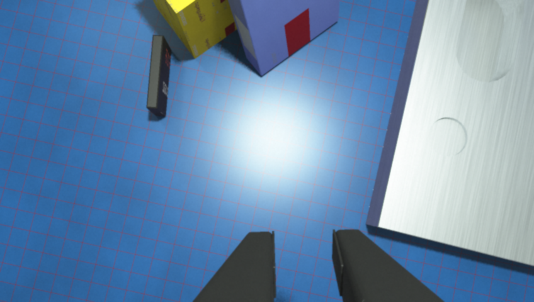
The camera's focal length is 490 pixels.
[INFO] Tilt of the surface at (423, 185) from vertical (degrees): 90
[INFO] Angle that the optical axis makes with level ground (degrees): 84
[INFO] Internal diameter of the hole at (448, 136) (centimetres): 2.7
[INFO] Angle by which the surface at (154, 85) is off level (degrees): 1
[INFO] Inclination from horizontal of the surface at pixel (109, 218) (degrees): 0
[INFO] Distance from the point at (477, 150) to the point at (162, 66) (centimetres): 22.6
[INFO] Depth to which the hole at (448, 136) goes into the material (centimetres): 0.4
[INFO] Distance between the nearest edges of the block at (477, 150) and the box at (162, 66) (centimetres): 16.5
